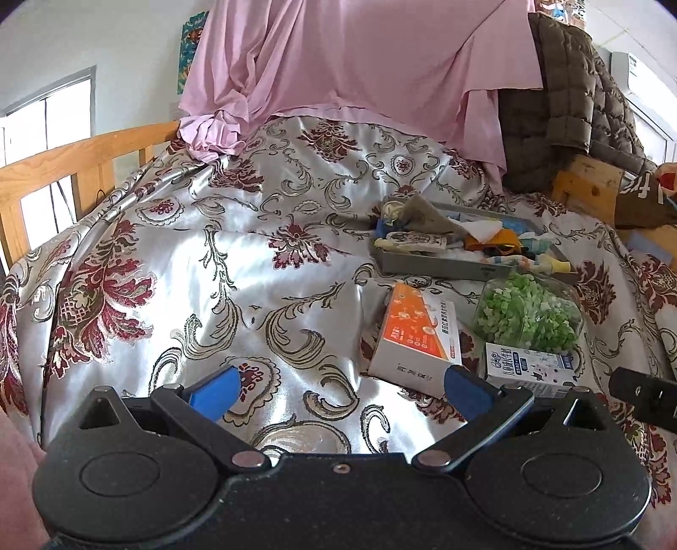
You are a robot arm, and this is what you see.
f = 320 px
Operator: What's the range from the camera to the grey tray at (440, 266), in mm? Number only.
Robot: 465
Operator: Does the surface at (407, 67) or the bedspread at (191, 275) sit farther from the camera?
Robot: surface at (407, 67)
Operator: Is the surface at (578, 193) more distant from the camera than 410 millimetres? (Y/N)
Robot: Y
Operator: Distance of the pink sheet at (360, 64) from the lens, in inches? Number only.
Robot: 36.0
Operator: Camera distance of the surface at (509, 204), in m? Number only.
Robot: 0.770
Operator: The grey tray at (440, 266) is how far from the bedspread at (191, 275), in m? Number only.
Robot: 0.348
